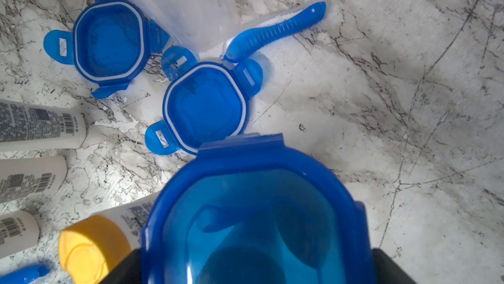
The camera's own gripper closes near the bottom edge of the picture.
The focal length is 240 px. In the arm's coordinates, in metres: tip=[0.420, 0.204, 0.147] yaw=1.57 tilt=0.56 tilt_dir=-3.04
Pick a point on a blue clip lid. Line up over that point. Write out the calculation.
Blue clip lid: pixel (114, 39)
Spot straight below the gripper: (268, 198)
Error right in the picture ≈ -0.165 m
Error up in the picture ≈ 0.153 m
Picture right, in the arm's axes = (cos(yaw), sin(yaw)) = (cos(1.57), sin(1.57)) = (0.001, 1.000)
Picture up, in the arm's axes = (-sin(yaw), cos(yaw)) = (-1.000, 0.001)
Move = error right × picture right + error up × picture up = -0.165 × (0.001, 1.000) + 0.153 × (-1.000, 0.001) = (-0.153, -0.165) m
New position = tip + move = (0.420, 0.204) + (-0.153, -0.165) = (0.267, 0.039) m
Distance to move = √((-0.153)² + (-0.165)²) = 0.225 m
Lined up to begin with (within 0.02 m)? 0.225 ≥ 0.02, so no
